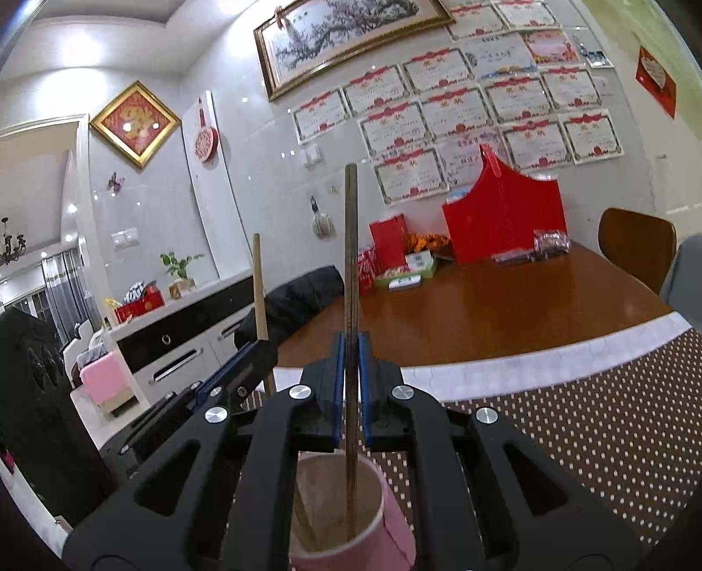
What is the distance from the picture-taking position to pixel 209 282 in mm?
1530

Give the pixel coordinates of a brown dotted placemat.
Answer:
(592,431)

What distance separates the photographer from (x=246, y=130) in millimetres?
1271

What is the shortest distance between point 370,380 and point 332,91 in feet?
4.173

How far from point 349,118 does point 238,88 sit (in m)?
0.781

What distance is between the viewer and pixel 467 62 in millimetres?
774

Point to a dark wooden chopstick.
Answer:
(350, 246)

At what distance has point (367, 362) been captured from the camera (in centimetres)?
9.9

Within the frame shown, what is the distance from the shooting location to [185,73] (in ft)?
4.390

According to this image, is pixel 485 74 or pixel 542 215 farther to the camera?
pixel 485 74

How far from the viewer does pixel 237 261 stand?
1.523 m

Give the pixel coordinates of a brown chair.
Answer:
(636, 246)

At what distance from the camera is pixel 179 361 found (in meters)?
0.975

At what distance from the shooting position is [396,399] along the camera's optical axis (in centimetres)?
7.8

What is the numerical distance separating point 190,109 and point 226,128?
428 millimetres

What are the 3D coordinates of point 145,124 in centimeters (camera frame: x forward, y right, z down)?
(115.1, -131.9, -92.5)

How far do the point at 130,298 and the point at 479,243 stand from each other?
1.445m

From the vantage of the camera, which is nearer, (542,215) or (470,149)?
(542,215)

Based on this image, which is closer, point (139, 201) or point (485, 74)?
point (485, 74)

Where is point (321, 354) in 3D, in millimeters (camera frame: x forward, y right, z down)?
(530, -62, 171)
